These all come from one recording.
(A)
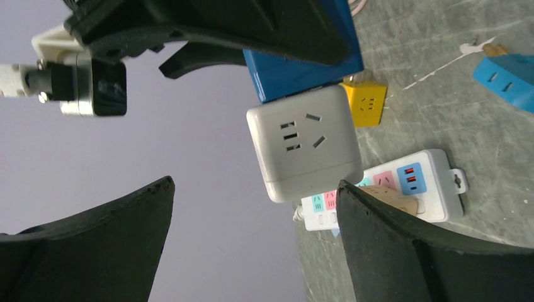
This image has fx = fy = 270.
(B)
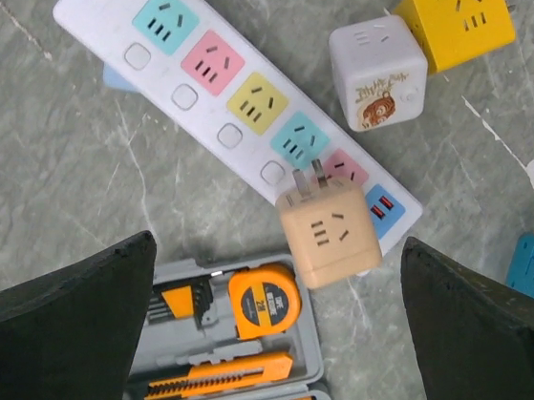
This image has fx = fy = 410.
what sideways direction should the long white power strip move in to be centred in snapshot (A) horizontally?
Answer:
Left.
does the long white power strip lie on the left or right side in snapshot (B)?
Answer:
Left.
